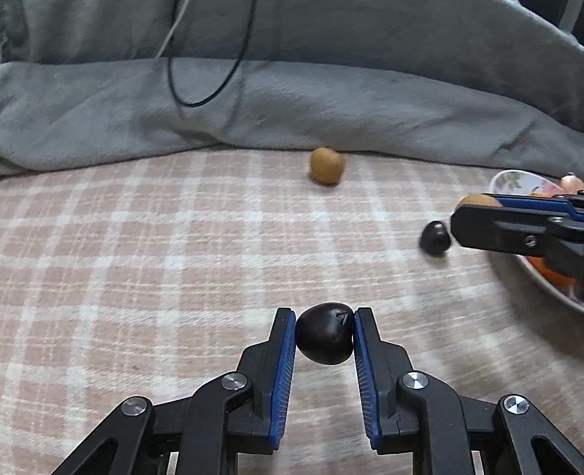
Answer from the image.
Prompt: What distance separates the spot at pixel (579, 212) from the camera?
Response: 11.1 cm, roughly.

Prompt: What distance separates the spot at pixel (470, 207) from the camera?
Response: 12.4 cm, roughly.

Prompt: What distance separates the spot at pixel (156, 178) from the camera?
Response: 24.4 cm, roughly.

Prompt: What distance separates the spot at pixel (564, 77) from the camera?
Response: 29.8 cm, roughly.

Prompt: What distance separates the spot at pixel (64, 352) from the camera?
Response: 14.2 cm, roughly.

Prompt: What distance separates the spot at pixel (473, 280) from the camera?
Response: 21.6 cm, roughly.

